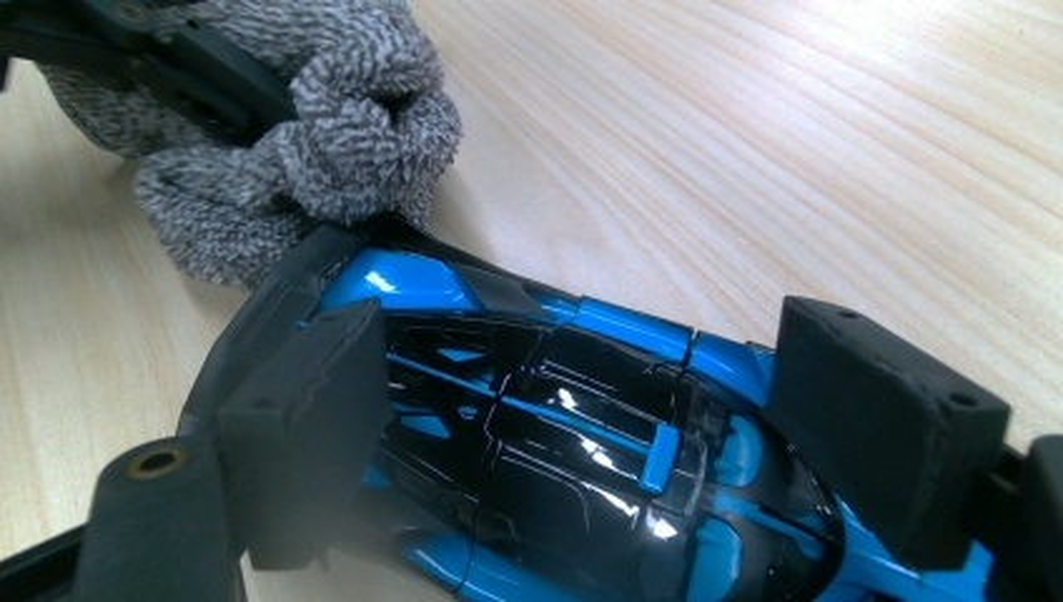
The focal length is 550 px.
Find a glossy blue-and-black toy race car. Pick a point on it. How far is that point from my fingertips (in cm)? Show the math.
Where the fingertips would meet: pixel (573, 342), depth ≈ 11.2 cm
Glossy blue-and-black toy race car: pixel (585, 452), depth ≈ 8.8 cm
Forward = object depth - fingertip depth = 8.8 - 11.2 = -2.4 cm
Right of the fingertips ≈ 0.0 cm
Down from the fingertips ≈ 1.6 cm
Total distance = √(forward² + right² + down²) = √((-2.4)² + 0.0² + 1.6²) = 2.9 cm
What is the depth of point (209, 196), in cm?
13.0
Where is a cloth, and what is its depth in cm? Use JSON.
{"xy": [349, 164], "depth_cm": 11.0}
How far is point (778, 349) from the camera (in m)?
0.086
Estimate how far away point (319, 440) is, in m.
0.066
